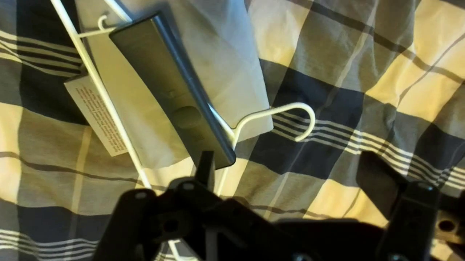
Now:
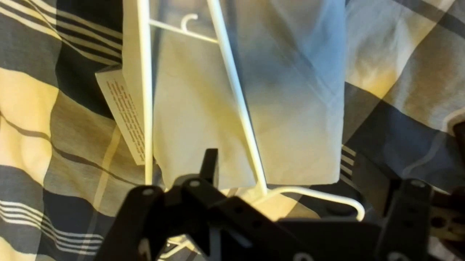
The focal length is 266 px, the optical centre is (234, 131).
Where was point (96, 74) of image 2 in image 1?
[65, 83]
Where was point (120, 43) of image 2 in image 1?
[77, 57]
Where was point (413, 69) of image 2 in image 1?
[303, 43]
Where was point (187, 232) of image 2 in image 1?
on the gripper
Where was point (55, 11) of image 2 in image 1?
[15, 38]
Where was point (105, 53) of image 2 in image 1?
[65, 68]
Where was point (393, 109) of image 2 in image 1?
[297, 73]
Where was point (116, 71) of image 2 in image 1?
[82, 78]
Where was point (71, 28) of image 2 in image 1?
[31, 50]
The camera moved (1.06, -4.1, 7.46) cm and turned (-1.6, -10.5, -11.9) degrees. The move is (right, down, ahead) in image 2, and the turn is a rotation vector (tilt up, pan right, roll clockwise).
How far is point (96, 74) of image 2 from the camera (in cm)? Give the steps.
Match in image 1: (65, 83)
Lens distortion: small
With the camera's turn undone = (65, 83) rotated by (1.6, 10.5, 11.9) degrees = (138, 53)
Disparity in x = 138 - 96 = 42 px
Pixels from centre = 138 - 234 = -96 px
Depth = (focal length * move right - pixels from centre * move ahead) / disparity = (266 * 1.06 - (-96) * 7.46) / 42 = (281.96 - (-716.16)) / 42 = 998.12 / 42 = 23.8 cm
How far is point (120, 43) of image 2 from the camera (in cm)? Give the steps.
Match in image 1: (77, 57)
Lens distortion: small
With the camera's turn undone = (77, 57) rotated by (1.6, 10.5, 11.9) degrees = (153, 31)
Disparity in x = 153 - 120 = 33 px
Pixels from centre = 153 - 234 = -81 px
Depth = (focal length * move right - pixels from centre * move ahead) / disparity = (266 * 1.06 - (-81) * 7.46) / 33 = (281.96 - (-604.26)) / 33 = 886.22 / 33 = 26.9 cm
